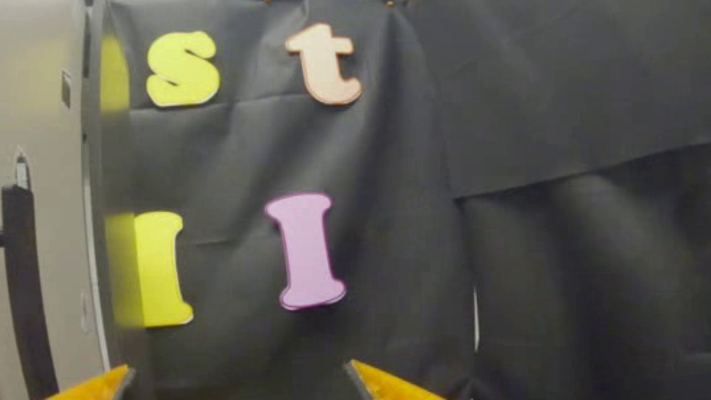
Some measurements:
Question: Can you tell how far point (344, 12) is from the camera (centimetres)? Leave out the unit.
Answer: 118.6

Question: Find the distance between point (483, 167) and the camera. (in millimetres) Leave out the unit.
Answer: 1022

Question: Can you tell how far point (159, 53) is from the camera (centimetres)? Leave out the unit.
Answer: 98.8

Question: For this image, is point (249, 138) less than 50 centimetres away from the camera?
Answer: no

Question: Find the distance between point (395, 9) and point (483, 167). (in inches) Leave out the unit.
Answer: 24.8

